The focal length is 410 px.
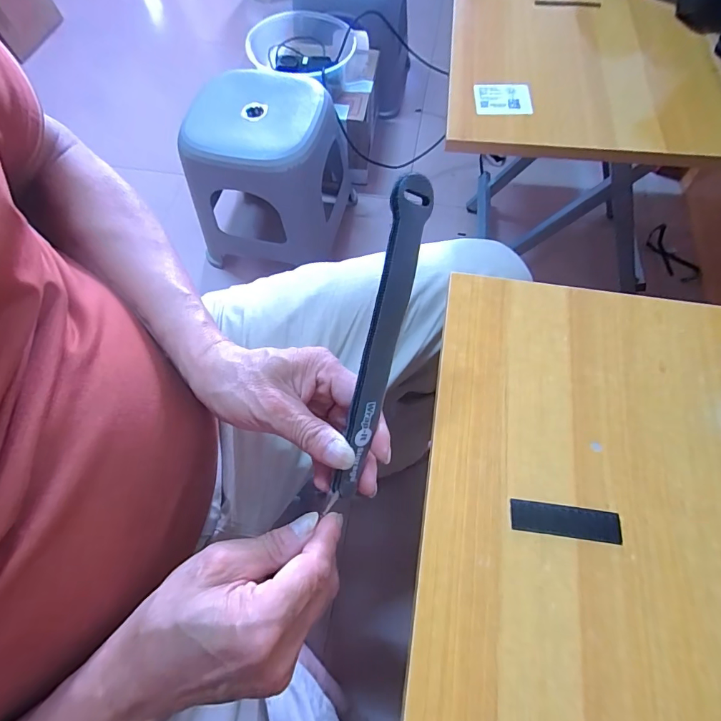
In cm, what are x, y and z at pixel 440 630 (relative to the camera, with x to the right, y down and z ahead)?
(4.7, 16.1, 24.5)

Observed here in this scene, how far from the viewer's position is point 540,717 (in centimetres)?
22.8

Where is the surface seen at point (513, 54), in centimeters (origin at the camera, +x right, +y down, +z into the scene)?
(37.4, -75.0, 100.7)

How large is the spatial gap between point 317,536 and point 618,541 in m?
0.192

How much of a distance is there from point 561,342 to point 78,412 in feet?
1.090

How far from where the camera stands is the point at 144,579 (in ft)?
0.797

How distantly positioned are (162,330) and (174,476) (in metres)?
0.101

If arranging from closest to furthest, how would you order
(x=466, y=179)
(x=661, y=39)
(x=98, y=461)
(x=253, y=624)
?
(x=253, y=624) → (x=98, y=461) → (x=661, y=39) → (x=466, y=179)

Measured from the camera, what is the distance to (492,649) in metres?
0.240

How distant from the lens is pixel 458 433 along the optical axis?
11.65 inches

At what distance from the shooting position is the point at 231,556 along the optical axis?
232mm

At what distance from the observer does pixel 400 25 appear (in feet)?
3.529

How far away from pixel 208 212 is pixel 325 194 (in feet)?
1.120

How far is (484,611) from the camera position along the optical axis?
24.8 cm

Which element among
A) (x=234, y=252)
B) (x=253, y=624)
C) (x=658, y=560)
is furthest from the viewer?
(x=234, y=252)

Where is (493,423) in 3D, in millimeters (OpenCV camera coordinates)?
(97, 46, 299)

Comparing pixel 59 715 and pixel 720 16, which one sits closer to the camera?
pixel 59 715

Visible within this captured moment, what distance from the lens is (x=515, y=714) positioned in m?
0.228

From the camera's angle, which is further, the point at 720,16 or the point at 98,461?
the point at 720,16

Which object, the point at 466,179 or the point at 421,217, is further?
the point at 466,179

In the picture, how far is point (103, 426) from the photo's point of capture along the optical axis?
23.5 cm

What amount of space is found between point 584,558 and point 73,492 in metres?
0.302

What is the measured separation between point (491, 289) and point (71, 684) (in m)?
0.370
